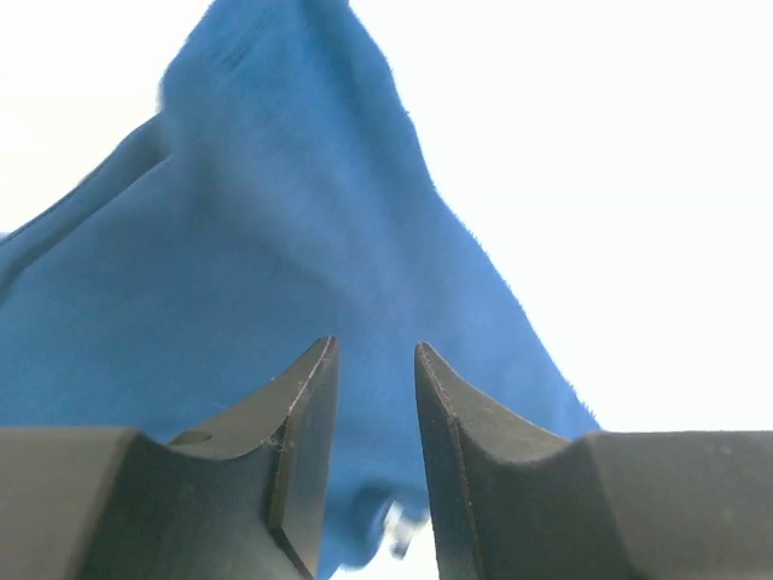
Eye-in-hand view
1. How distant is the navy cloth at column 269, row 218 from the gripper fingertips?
about 2.4 in
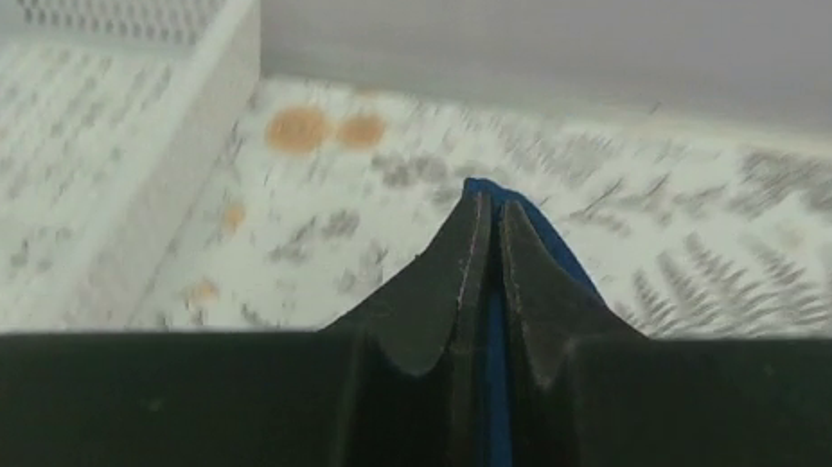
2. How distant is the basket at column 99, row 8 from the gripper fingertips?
about 16.4 in
